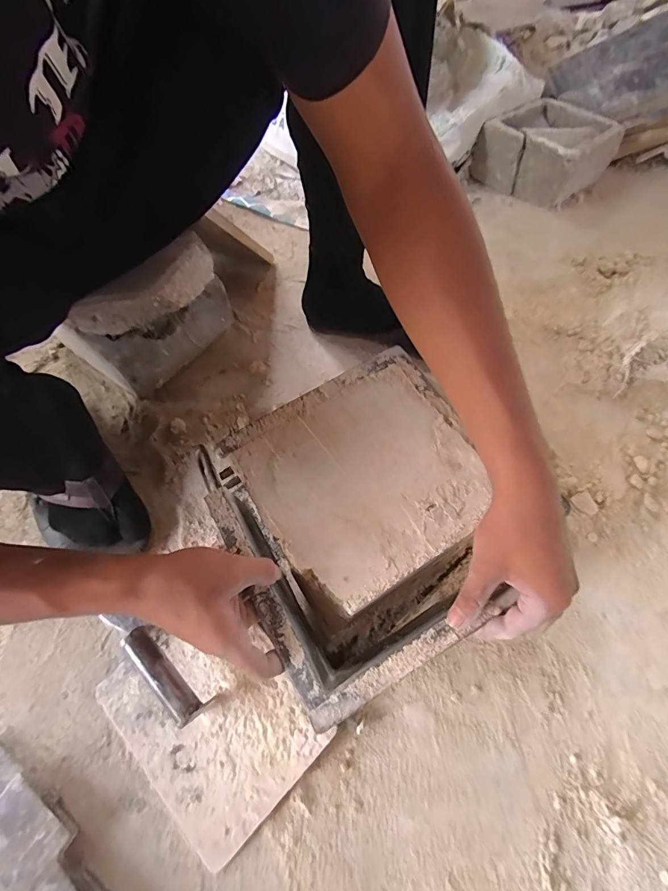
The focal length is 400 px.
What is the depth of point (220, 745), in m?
0.35
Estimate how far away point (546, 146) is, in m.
0.77
